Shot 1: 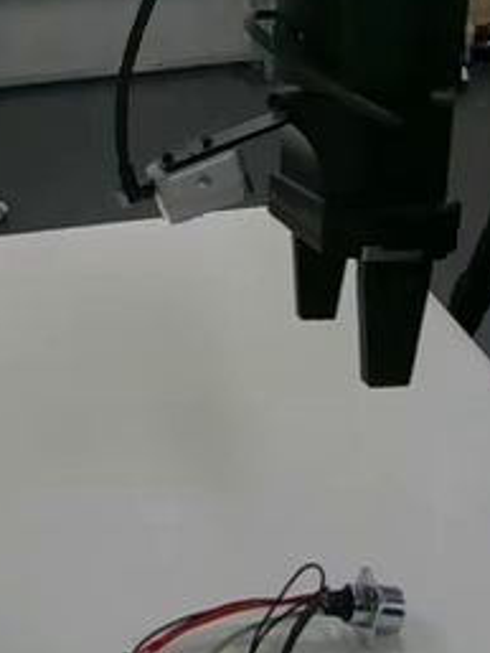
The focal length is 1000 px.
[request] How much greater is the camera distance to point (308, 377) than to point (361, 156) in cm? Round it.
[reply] 42
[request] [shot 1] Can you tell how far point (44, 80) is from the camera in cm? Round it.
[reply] 502
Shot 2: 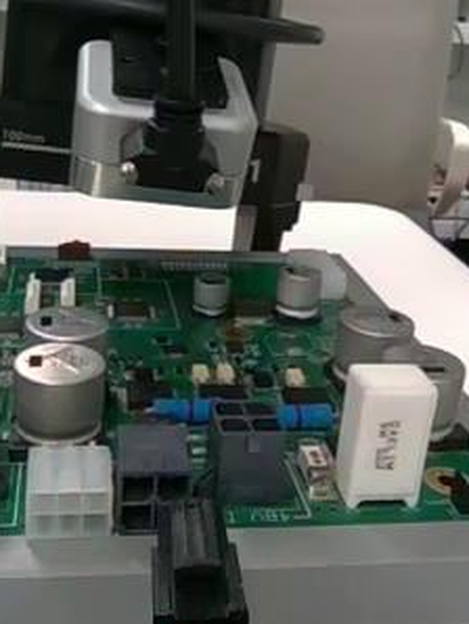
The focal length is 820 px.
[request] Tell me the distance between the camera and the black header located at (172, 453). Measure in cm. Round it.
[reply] 14
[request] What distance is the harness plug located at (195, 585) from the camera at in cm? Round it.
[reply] 11
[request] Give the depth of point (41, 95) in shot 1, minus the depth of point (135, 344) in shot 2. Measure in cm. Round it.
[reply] 480
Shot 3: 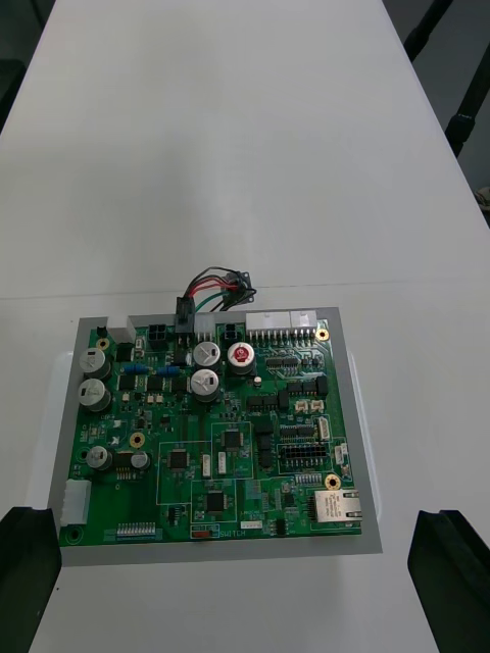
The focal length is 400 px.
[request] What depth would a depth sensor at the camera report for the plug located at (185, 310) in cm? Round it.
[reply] 28
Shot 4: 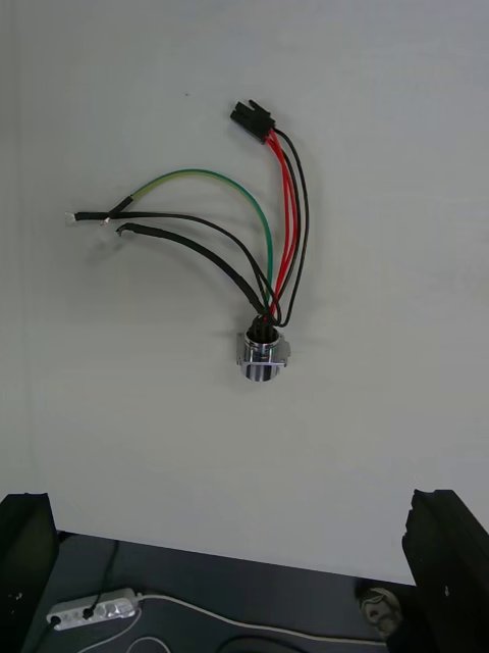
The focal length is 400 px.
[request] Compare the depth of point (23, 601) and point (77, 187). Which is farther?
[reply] point (77, 187)
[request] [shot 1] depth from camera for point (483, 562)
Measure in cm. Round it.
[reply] 64
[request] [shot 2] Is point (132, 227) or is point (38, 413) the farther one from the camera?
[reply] point (132, 227)
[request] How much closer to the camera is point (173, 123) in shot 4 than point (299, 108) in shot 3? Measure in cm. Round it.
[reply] 42
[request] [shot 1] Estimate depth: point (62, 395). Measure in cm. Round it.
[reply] 85
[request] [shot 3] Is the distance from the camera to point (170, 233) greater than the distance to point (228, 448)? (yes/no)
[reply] yes
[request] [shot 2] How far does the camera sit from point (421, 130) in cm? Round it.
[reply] 187
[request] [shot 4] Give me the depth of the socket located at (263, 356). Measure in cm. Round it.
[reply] 25
